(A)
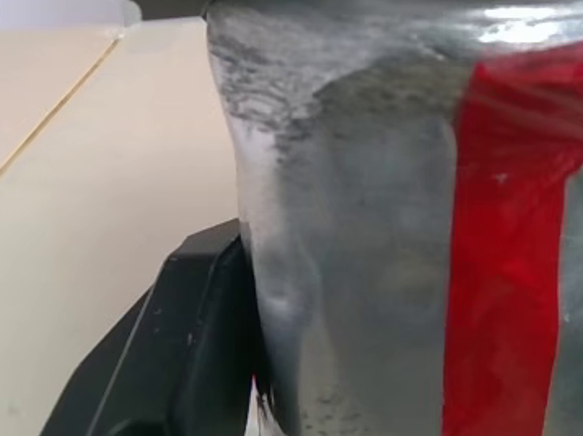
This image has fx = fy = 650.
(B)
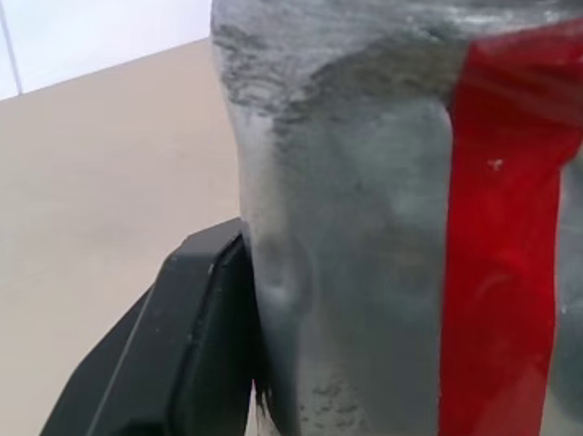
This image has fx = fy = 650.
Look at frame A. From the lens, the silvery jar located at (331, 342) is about 0.07 m away.
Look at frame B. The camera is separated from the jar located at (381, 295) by 0.06 m.
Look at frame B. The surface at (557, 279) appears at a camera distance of 0.06 m.
